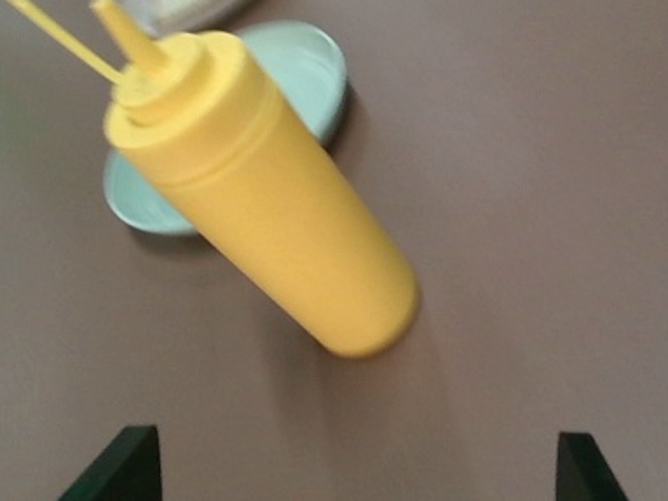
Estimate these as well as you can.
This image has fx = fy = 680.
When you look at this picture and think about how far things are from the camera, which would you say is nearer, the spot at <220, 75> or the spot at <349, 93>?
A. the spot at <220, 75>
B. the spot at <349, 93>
A
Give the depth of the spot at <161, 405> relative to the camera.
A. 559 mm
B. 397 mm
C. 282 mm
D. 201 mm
B
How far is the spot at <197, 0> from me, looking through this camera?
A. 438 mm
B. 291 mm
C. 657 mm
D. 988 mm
C
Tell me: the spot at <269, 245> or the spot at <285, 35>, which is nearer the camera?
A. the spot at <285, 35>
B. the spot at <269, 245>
B
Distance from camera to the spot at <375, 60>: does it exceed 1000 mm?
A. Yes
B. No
B
